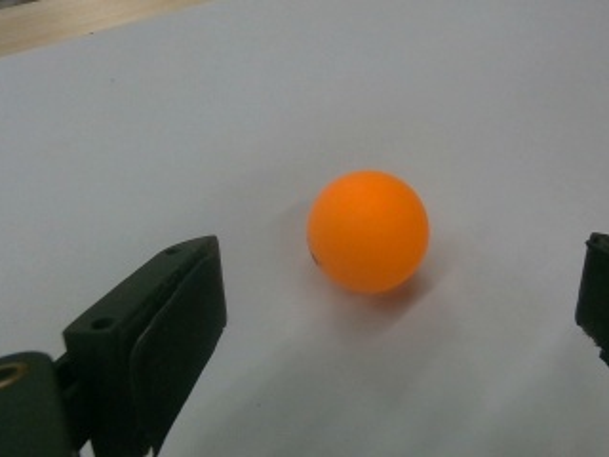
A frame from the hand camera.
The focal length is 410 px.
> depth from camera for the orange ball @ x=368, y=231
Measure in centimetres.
It's about 12 centimetres away.
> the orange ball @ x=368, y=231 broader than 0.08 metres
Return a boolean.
false
